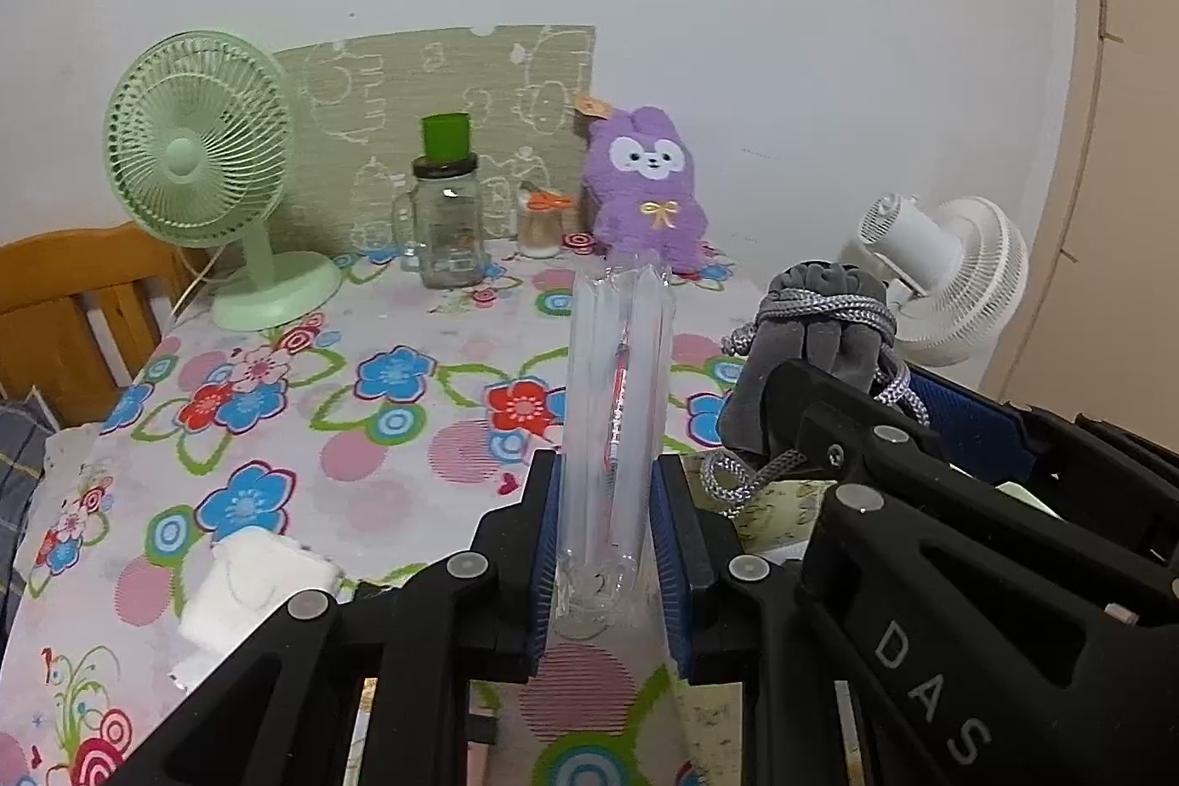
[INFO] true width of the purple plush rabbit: 11.6 centimeters
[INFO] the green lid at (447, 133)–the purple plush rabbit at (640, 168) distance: 22.6 centimeters
